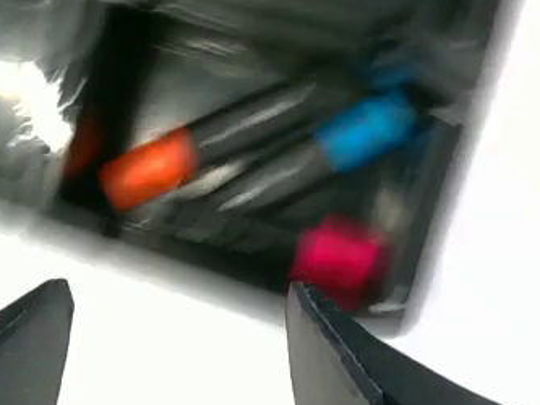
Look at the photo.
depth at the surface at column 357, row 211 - 0.328 metres.
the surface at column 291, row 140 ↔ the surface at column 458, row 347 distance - 0.138 metres.
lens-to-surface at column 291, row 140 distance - 0.325 metres.
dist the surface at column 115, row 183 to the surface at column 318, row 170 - 0.101 metres.
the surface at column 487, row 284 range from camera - 0.338 metres.
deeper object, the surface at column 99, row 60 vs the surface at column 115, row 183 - The surface at column 115, row 183.
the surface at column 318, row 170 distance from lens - 0.318 metres.
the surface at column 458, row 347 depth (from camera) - 0.340 metres.
